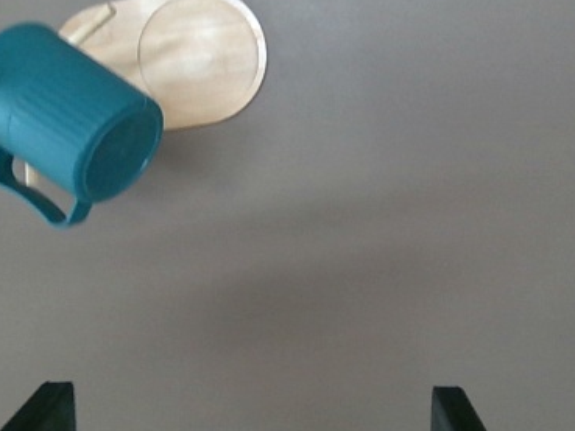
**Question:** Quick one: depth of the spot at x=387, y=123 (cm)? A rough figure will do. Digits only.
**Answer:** 61

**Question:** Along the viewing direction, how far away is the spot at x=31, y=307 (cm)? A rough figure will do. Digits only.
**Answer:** 66

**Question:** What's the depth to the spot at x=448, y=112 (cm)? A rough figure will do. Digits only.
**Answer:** 61

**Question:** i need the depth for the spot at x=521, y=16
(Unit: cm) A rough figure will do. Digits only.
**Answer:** 59

